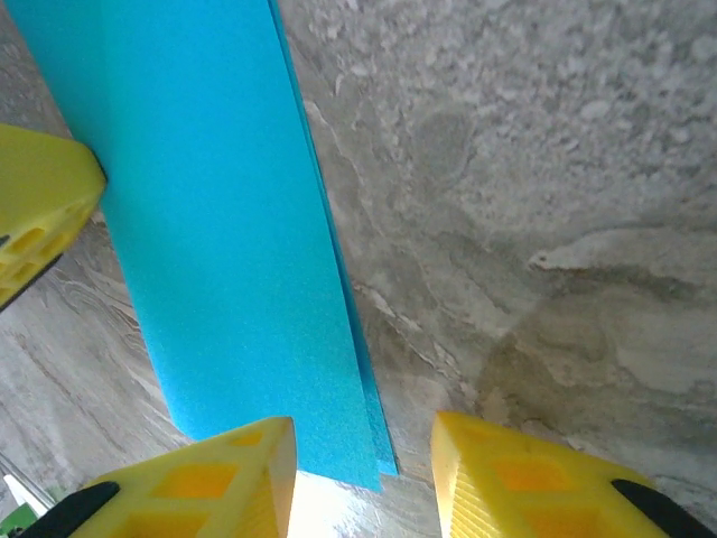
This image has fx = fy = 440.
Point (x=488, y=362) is 0 mm above the counter.
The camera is 70 mm above the counter.
